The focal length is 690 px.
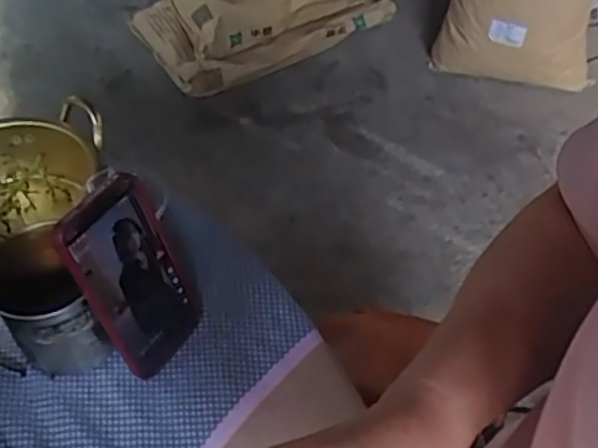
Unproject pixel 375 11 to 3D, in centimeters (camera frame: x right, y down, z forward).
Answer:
(26.5, -73.6, 241.3)

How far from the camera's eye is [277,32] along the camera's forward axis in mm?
2214

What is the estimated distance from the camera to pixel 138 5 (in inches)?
96.18

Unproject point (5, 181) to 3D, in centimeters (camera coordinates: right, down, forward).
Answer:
(-28.6, -4.2, 66.3)

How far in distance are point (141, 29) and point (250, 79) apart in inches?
21.68

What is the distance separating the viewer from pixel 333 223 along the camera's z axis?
1778mm

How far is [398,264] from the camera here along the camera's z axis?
1681 millimetres

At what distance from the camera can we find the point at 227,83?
82.44 inches

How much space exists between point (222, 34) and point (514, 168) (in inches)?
37.43

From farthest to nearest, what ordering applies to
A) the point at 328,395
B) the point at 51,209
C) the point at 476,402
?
the point at 51,209
the point at 328,395
the point at 476,402

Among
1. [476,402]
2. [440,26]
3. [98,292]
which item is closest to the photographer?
[476,402]

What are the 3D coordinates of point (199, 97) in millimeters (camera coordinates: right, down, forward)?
(-298, -382, 2074)

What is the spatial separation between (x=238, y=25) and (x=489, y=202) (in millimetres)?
921

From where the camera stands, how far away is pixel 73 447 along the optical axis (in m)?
0.518

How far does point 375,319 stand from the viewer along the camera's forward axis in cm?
108.0

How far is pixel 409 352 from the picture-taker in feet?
3.494

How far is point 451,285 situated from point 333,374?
3.748 ft

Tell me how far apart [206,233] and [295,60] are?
167.5 centimetres

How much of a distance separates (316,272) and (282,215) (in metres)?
0.182

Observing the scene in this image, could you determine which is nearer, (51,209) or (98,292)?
(98,292)

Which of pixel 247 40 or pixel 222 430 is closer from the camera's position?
pixel 222 430

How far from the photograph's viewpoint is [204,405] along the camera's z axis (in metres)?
0.540

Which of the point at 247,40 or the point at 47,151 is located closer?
the point at 47,151
